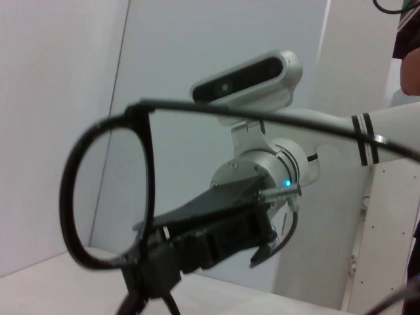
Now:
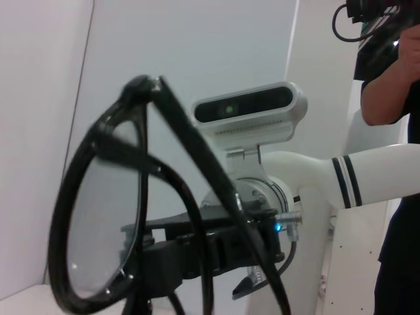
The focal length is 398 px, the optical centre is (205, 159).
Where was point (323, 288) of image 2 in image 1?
[354, 267]
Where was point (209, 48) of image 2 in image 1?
[242, 25]
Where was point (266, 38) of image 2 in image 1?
[299, 13]
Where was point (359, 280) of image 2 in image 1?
[390, 260]
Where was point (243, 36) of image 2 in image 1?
[277, 12]
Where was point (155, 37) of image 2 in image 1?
[191, 15]
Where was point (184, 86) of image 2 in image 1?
[217, 62]
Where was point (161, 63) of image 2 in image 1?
[195, 40]
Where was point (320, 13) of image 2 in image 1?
out of view
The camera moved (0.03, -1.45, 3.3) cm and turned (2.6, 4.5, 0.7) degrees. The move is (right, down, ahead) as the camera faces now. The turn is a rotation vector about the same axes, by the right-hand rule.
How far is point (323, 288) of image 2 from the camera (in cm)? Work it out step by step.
Same point in image 1: (354, 267)
Lens distortion: small
Without the rotation = (354, 267) rotated by (-2.6, -4.5, -0.7) degrees = (322, 282)
Parallax in y = 282 − 288 = -6 px, too small to triangulate
Depth ≈ 182.6 cm
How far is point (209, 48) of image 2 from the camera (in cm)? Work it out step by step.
Same point in image 1: (242, 25)
Lens distortion: small
Without the rotation = (242, 25) rotated by (-2.6, -4.5, -0.7) degrees = (209, 45)
Parallax in y = 45 − 48 = -3 px, too small to triangulate
Depth ≈ 74.2 cm
